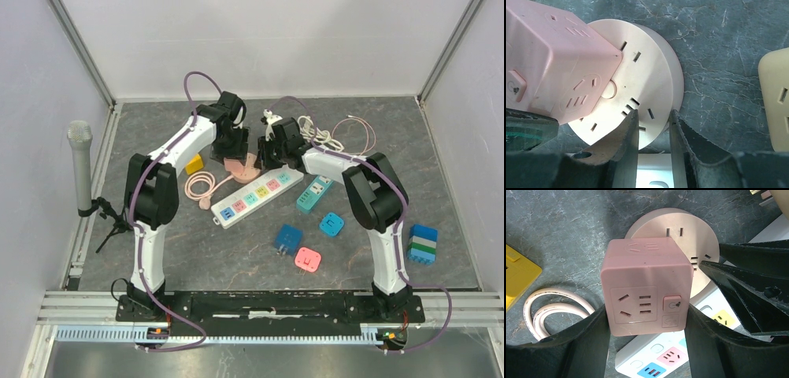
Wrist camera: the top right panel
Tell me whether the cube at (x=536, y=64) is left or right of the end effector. left
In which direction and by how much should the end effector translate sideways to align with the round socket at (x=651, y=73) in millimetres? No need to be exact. left by 2 mm
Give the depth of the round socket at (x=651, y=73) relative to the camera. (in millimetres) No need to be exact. approximately 146 mm
